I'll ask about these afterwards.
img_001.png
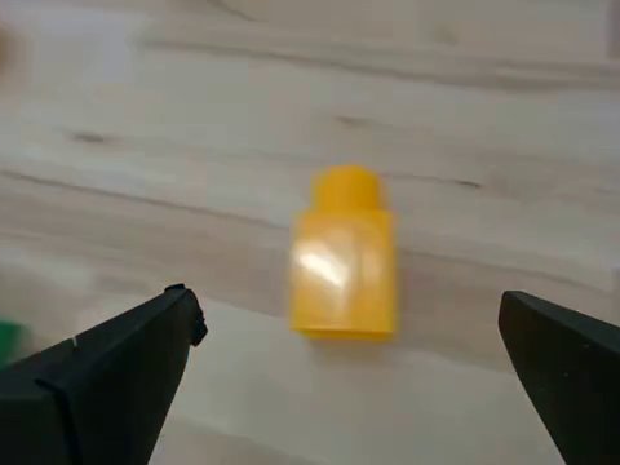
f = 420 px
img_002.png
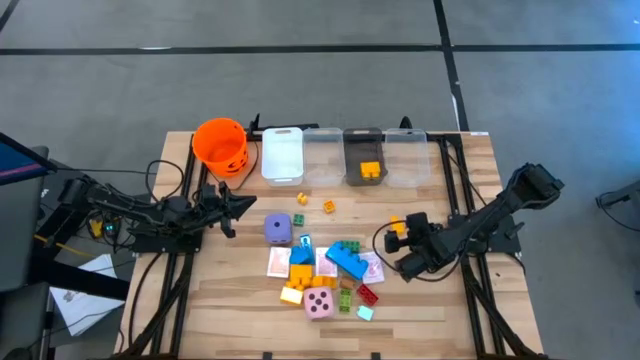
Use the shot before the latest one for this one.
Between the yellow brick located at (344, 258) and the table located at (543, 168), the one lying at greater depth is the table.
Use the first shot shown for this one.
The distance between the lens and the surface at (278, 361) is 0.154m.
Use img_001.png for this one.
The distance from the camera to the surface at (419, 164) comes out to 0.170m.
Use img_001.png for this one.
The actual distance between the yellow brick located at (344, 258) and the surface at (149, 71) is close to 0.144m.
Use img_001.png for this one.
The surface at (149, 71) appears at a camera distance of 0.204m.
